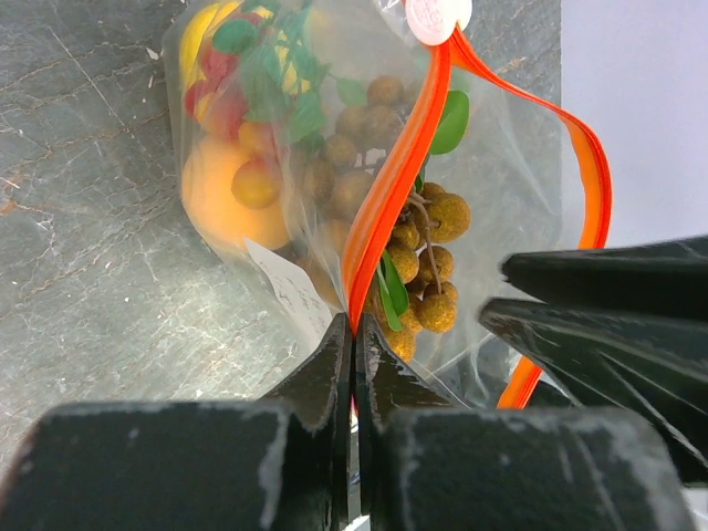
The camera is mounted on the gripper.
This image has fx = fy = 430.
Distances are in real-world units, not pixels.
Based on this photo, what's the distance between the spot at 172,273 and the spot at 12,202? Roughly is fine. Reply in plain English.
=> I get 4 inches.
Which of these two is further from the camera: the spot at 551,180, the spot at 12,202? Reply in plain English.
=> The spot at 551,180 sits farther back.
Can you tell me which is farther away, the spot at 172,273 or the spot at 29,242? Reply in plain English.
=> I think the spot at 172,273.
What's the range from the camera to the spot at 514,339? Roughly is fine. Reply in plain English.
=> I'd say 6 inches.
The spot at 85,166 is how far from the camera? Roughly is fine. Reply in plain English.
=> Looks like 11 inches.
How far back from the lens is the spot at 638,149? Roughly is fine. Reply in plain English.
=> Somewhere near 22 inches.
